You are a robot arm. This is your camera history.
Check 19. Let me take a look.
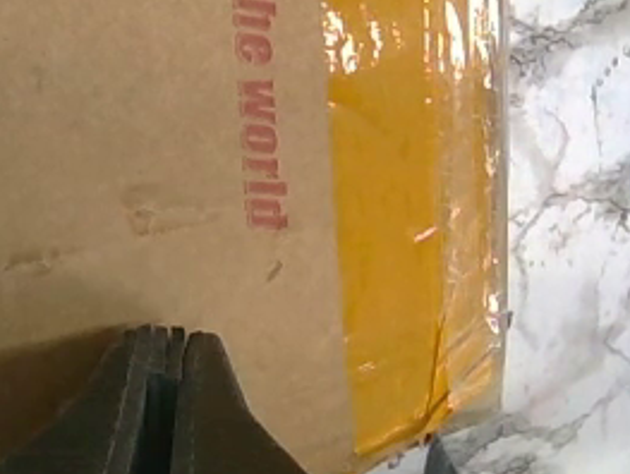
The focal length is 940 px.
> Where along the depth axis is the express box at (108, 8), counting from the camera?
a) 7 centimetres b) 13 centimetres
b) 13 centimetres
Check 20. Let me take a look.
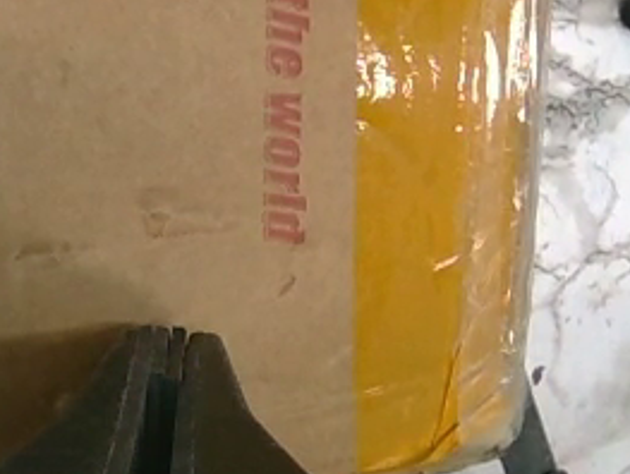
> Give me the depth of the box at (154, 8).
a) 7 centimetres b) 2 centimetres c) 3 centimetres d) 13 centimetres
d) 13 centimetres
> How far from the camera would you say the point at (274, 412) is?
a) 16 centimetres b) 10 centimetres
a) 16 centimetres
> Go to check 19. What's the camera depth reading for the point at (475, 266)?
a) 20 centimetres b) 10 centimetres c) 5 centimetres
a) 20 centimetres
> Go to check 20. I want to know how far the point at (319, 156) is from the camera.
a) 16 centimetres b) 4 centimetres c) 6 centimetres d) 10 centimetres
a) 16 centimetres
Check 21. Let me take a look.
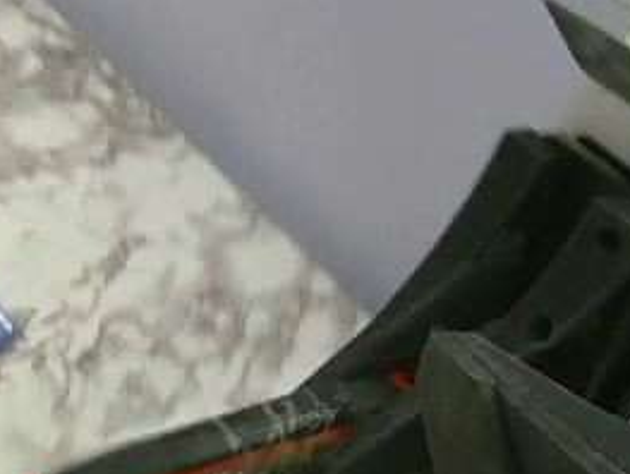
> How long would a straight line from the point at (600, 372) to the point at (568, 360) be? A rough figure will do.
1 centimetre
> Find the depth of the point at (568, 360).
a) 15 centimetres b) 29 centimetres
b) 29 centimetres
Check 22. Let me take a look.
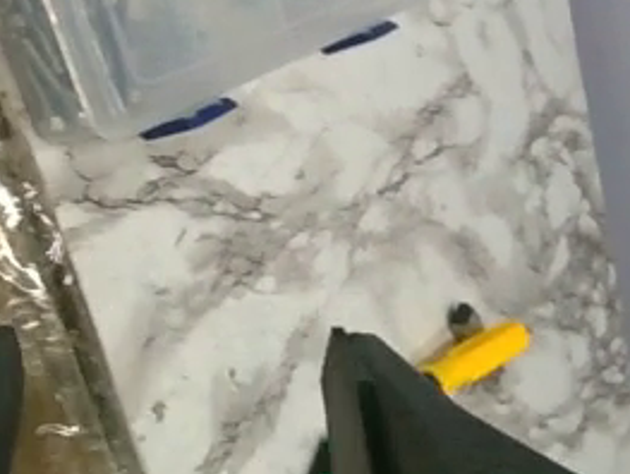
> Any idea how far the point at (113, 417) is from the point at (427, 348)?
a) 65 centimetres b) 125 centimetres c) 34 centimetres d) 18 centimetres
c) 34 centimetres
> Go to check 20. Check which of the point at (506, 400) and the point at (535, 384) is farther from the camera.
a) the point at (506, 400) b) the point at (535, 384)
b) the point at (535, 384)
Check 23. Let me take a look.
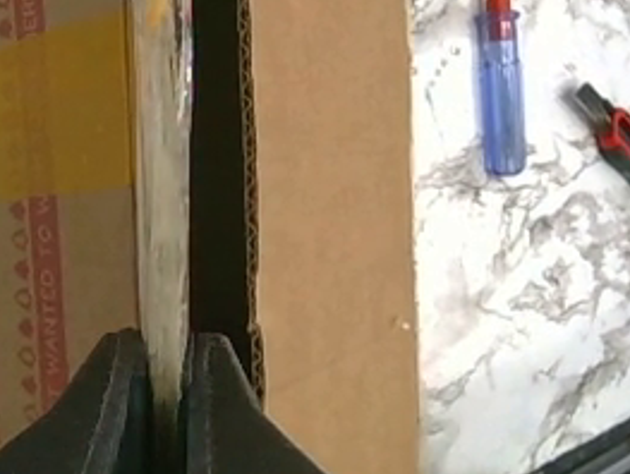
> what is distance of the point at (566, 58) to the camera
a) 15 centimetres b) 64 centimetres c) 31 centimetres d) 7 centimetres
b) 64 centimetres
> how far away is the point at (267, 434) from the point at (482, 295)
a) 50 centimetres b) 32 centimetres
a) 50 centimetres
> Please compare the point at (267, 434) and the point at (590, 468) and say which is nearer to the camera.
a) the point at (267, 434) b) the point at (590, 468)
a) the point at (267, 434)
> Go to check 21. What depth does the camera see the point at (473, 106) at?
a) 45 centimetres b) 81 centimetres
b) 81 centimetres
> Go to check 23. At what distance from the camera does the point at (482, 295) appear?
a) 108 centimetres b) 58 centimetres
b) 58 centimetres
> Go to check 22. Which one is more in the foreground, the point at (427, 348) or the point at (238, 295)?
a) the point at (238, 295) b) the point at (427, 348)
a) the point at (238, 295)
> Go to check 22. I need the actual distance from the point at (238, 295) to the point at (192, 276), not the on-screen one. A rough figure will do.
3 centimetres
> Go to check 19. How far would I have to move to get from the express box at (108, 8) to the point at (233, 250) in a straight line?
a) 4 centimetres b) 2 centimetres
a) 4 centimetres
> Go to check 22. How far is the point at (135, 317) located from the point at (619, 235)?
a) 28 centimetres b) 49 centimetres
b) 49 centimetres
